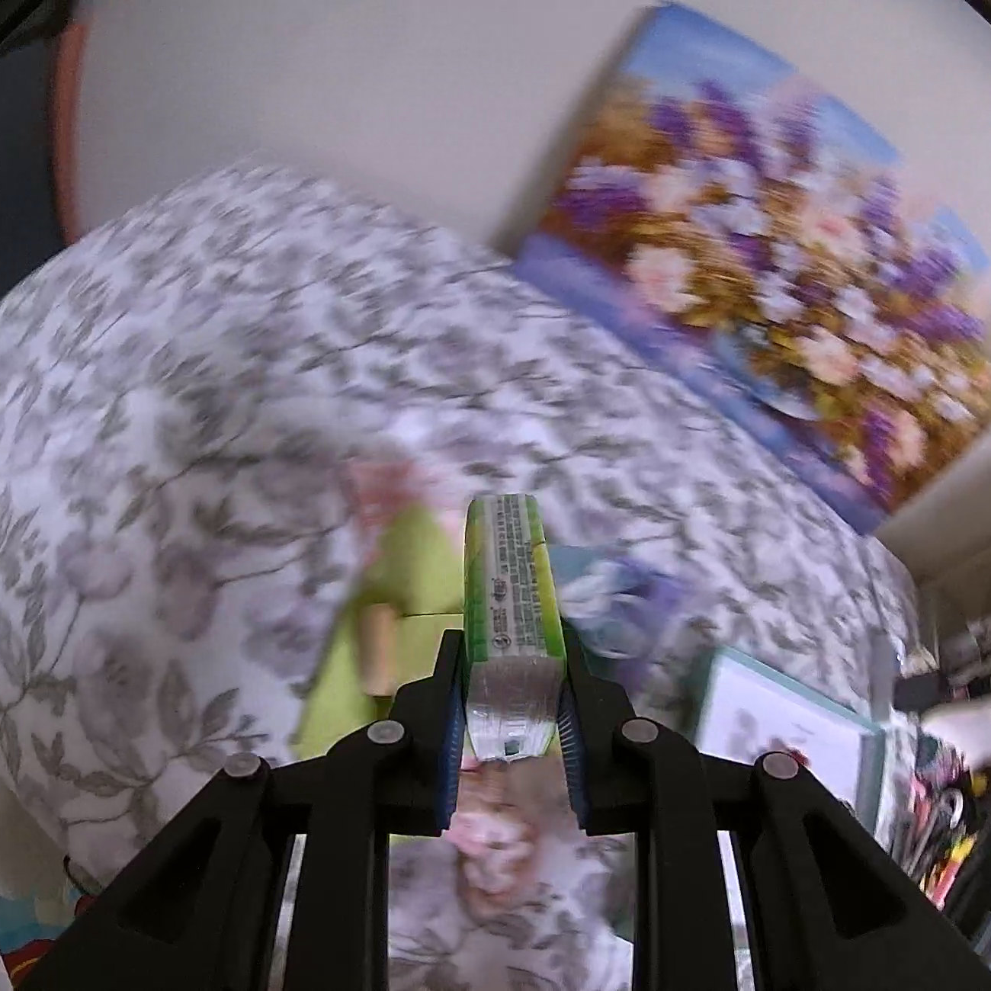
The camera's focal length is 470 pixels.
Input: Do you know how wide the green tissue pack located at (511, 588) is? (in cm) Round it.
Output: 2 cm
Input: What is the longest measurement of the green tissue pack located at (511, 588)? (in cm) Round it.
Output: 8 cm
Input: The floral tablecloth located at (149, 428) — depth? (in cm) Round it.
Output: 26 cm
